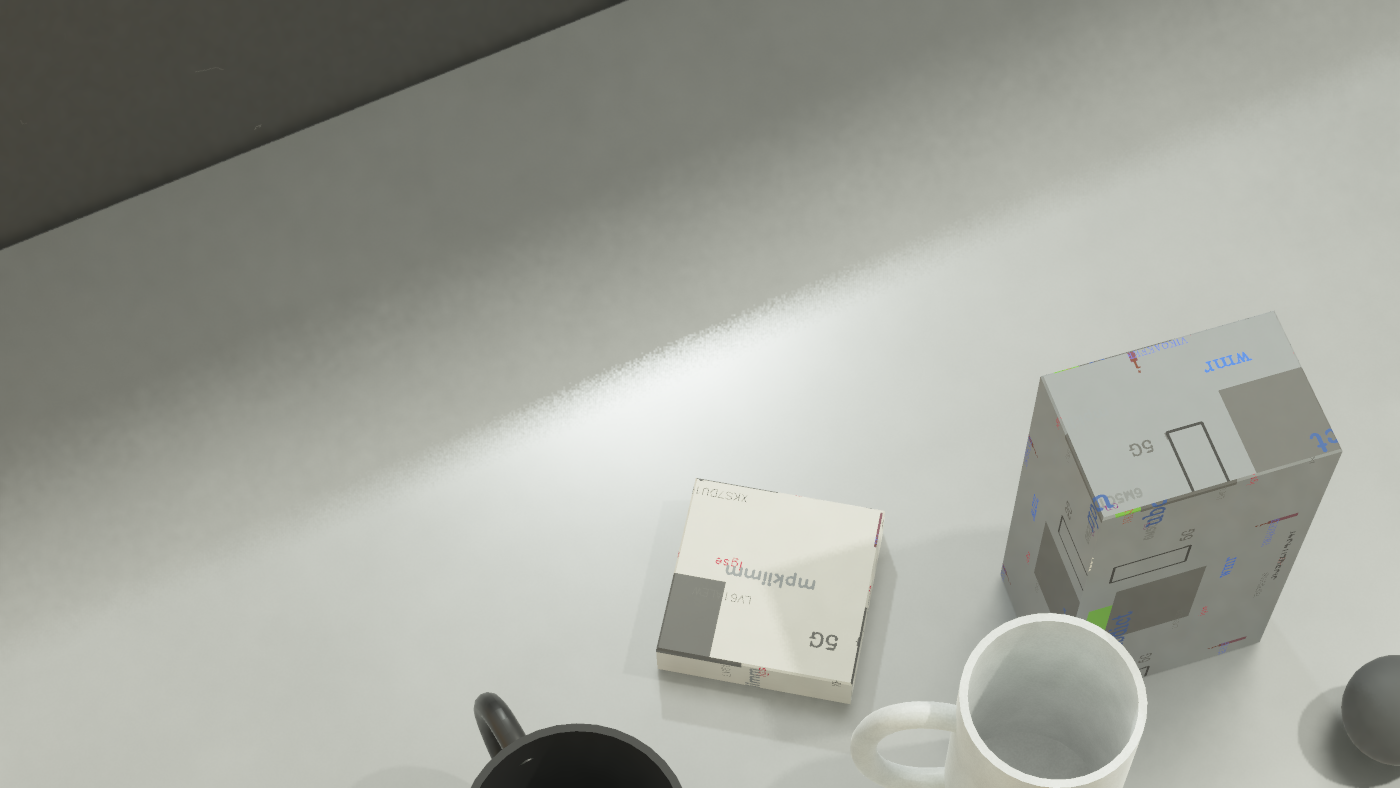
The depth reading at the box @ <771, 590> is 1.03 m.
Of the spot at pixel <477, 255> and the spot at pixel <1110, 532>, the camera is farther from the spot at pixel <477, 255>.
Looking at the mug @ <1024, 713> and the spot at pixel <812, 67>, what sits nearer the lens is the mug @ <1024, 713>.
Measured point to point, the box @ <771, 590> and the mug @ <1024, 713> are 0.11 m apart.
